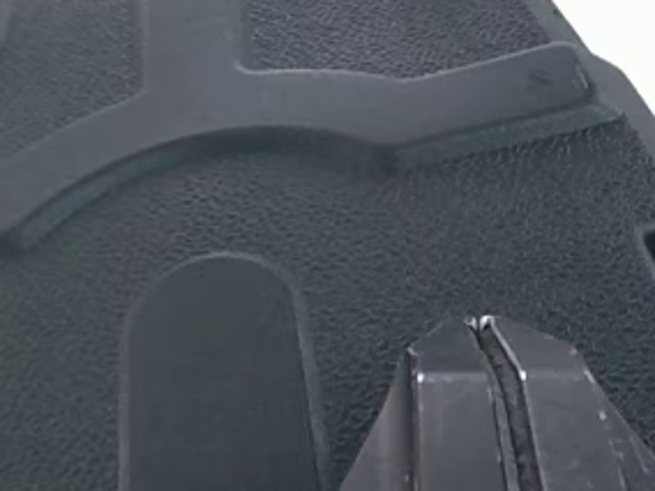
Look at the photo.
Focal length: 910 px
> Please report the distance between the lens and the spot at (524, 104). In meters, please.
0.133 m.
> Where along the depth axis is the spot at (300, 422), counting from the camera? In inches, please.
About 4.0 in.
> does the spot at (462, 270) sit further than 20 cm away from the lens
Nope
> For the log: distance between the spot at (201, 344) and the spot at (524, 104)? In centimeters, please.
Roughly 5.9 cm in a straight line.
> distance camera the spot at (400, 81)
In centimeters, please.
It's about 14.3 cm away.
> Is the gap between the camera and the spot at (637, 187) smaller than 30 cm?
Yep
